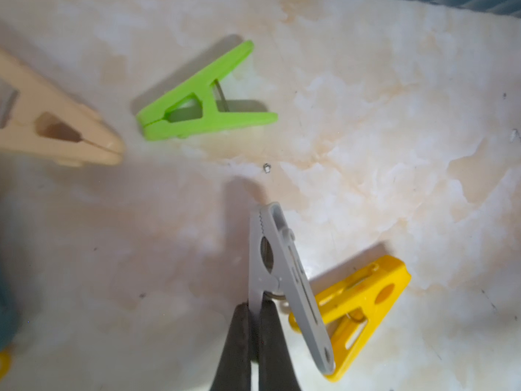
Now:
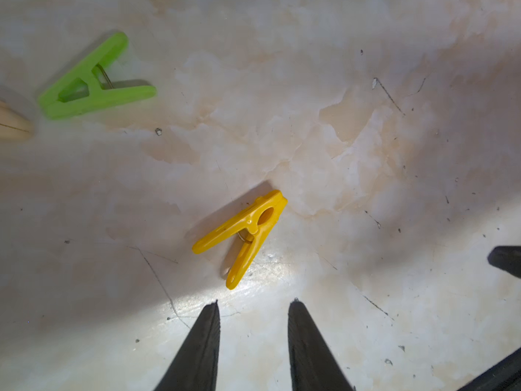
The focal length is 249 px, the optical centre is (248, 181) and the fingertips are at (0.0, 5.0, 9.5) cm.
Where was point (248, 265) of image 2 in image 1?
[355, 355]
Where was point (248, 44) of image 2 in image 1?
[382, 71]
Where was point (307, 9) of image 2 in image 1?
[452, 36]
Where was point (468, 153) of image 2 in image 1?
out of view
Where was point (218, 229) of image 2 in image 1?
[323, 302]
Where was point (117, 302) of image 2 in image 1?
[190, 380]
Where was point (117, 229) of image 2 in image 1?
[202, 286]
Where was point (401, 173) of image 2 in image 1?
out of view
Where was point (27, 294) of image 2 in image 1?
[86, 359]
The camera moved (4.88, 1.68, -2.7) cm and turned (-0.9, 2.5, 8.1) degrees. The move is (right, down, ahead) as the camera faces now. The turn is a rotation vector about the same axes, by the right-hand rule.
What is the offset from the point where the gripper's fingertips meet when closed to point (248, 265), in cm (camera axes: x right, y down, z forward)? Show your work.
Match in image 1: (355, 355)
Lens distortion: small
Corrected for the turn = (355, 355) rotated by (0.9, -2.5, -8.1) degrees = (364, 330)
Disparity in x = 364 - 248 = 116 px
Pixels from centre = 364 - 248 = 116 px
Depth = (focal length * move right - pixels from centre * move ahead) / disparity = (249 * 4.88 - 116 * (-2.7)) / 116 = (1215.12 - (-313.2)) / 116 = 1528.32 / 116 = 13.2 cm
Right of the camera ≈ 0.0 cm
Down from the camera ≈ 4.2 cm
From the fingertips = (right, down, depth) - fingertips = (0.0, 4.2, 13.2) - (0.0, 5.0, 9.5) = (0.0, -0.8, 3.7) cm
Between the fingers? no
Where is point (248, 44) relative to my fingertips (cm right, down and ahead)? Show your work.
Match in image 1: (382, 71)
Lens distortion: small
Corrected for the turn = (382, 71) rotated by (0.9, -2.5, -8.1) degrees = (353, 52)
Disparity in x = 353 - 248 = 105 px
Pixels from centre = 353 - 248 = 105 px
Depth = (focal length * move right - pixels from centre * move ahead) / disparity = (249 * 4.88 - 105 * (-2.7)) / 105 = (1215.12 - (-283.5)) / 105 = 1498.62 / 105 = 14.3 cm
Right of the camera ≈ 0.0 cm
Down from the camera ≈ -7.4 cm
From the fingertips = (right, down, depth) - fingertips = (0.0, -7.4, 14.3) - (0.0, 5.0, 9.5) = (0.0, -12.4, 4.8) cm
Between the fingers? no
